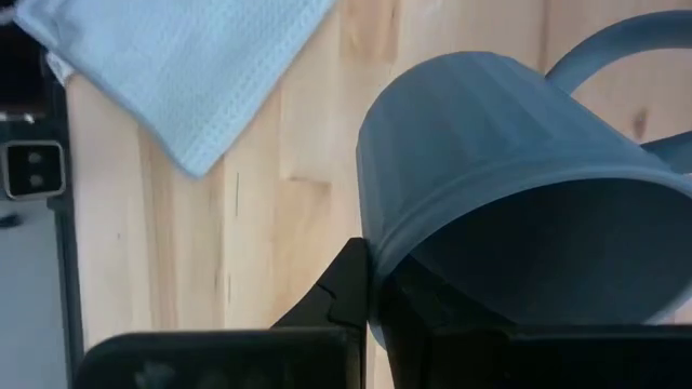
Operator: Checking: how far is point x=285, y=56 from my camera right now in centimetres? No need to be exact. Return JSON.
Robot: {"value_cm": 25}
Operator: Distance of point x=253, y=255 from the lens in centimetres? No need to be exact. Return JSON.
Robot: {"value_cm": 29}
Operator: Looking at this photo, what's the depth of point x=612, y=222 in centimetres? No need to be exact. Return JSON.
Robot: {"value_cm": 11}
